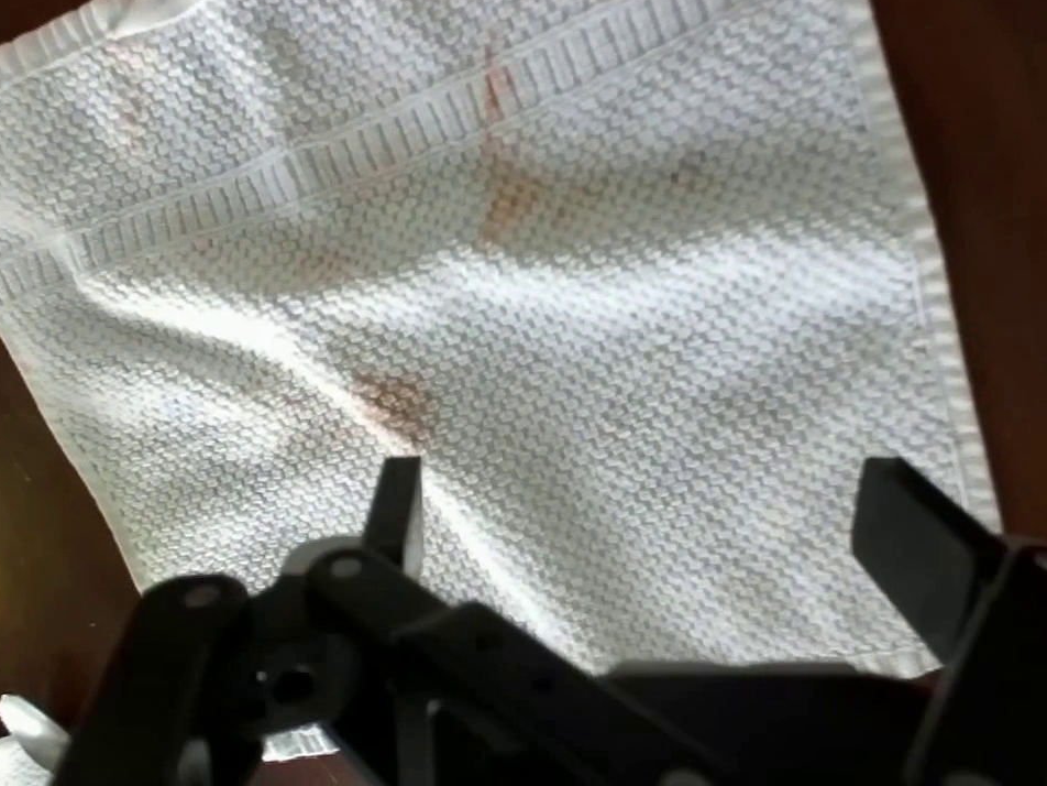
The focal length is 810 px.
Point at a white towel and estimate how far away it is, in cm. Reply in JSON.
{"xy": [487, 231], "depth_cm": 23.1}
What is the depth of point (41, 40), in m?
0.249
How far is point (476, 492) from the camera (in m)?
0.264
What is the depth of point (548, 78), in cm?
21.7
